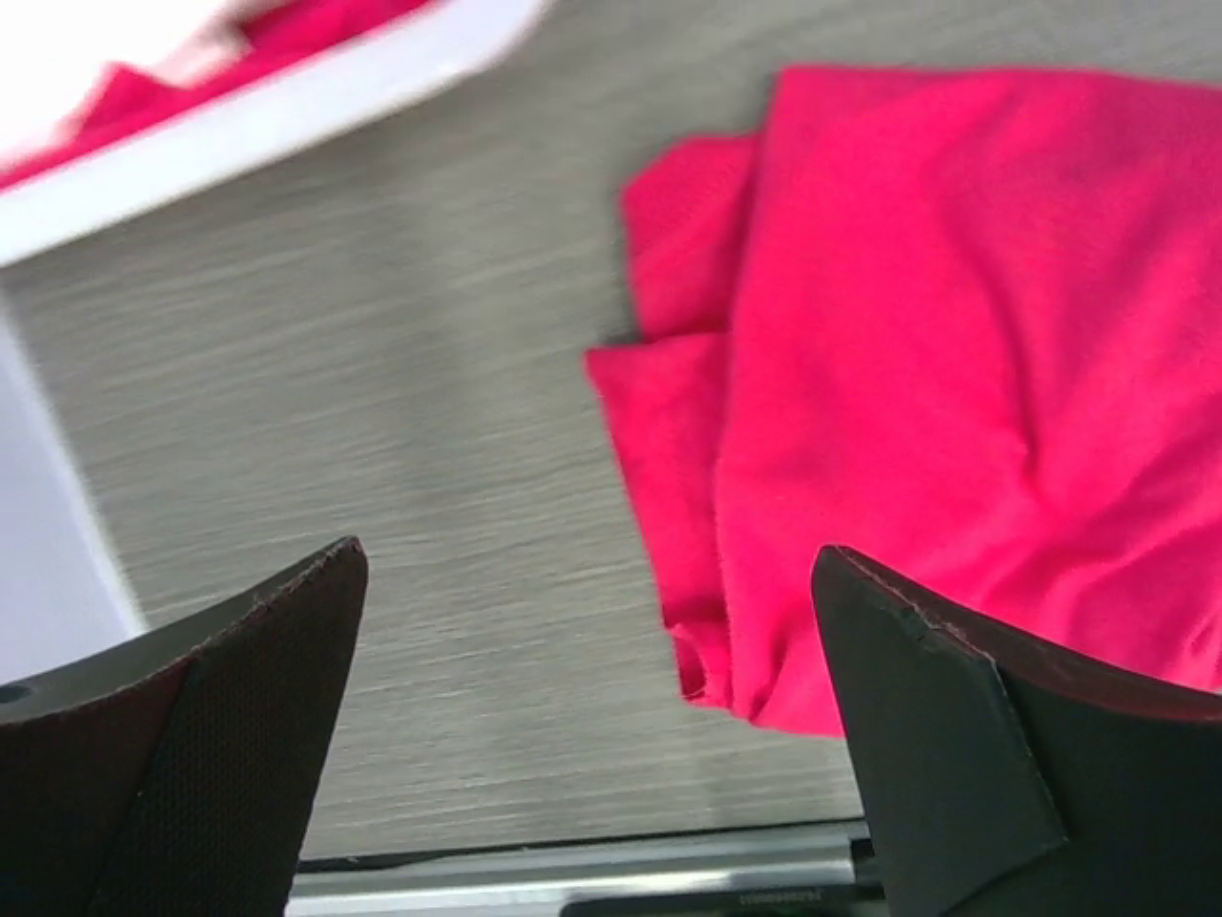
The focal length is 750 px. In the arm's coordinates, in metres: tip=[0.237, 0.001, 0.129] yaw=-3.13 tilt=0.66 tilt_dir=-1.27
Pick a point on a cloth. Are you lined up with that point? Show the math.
Cloth: pixel (927, 300)
Going straight down, the gripper lands at: (666, 443)
Offset right in the image ~ 0.074 m
Offset up in the image ~ 0.048 m
Image right, in the arm's axes = (cos(yaw), sin(yaw)) = (cos(-3.13), sin(-3.13)) = (-1.000, -0.012)
Image up, in the arm's axes = (-sin(yaw), cos(yaw)) = (0.012, -1.000)
Move = offset right * image right + offset up * image up = 0.074 * (-1.000, -0.012) + 0.048 * (0.012, -1.000) = (-0.073, -0.049) m
Target = tip + move = (0.237, 0.001) + (-0.073, -0.049) = (0.164, -0.048) m
Length of the move = sqrt((-0.073)**2 + (-0.049)**2) = 0.088 m
Lined up (within 0.02 m)? 0.088 >= 0.02, so no
